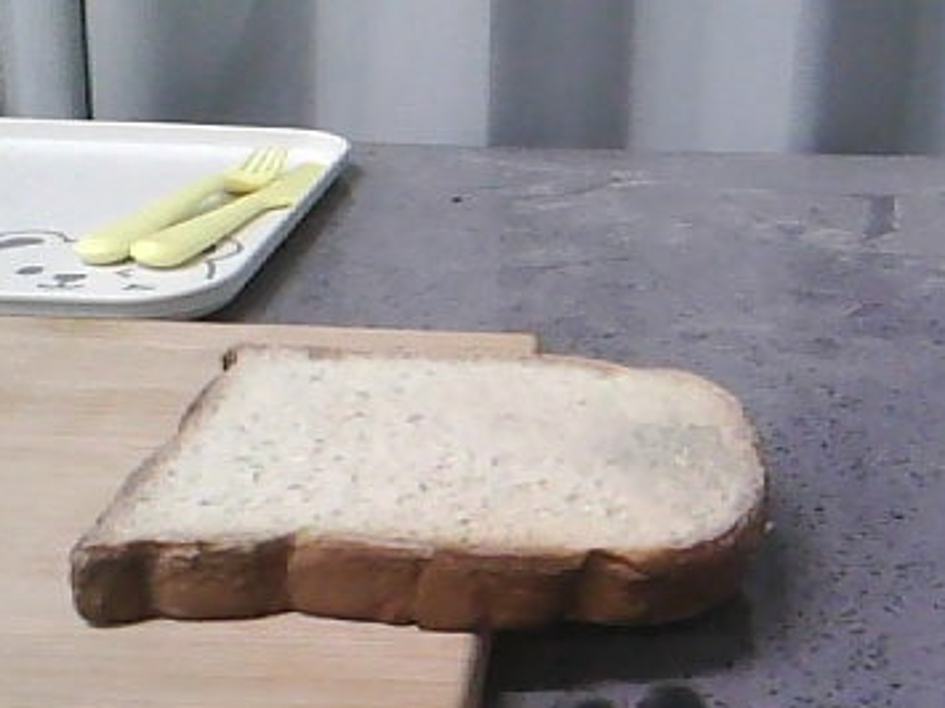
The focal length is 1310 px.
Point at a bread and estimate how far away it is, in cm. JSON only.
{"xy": [443, 493], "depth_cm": 28.0}
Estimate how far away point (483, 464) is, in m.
0.294
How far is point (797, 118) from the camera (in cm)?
74.0
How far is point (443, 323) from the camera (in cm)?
47.0
